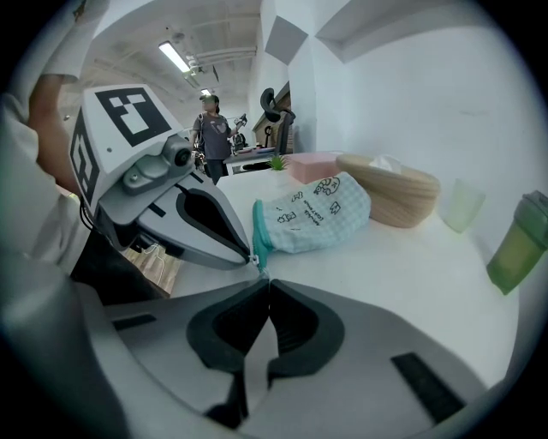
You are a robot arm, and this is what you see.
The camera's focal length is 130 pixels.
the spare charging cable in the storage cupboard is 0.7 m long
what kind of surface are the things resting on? they're resting on a white tabletop.
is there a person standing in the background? yes, someone is standing in the background.
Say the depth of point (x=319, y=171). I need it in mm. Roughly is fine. 352 mm
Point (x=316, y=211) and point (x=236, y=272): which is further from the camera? Point (x=316, y=211)
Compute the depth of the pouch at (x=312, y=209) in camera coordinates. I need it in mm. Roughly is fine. 194 mm
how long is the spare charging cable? 0.7 m
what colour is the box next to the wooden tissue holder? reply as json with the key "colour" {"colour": "pink"}
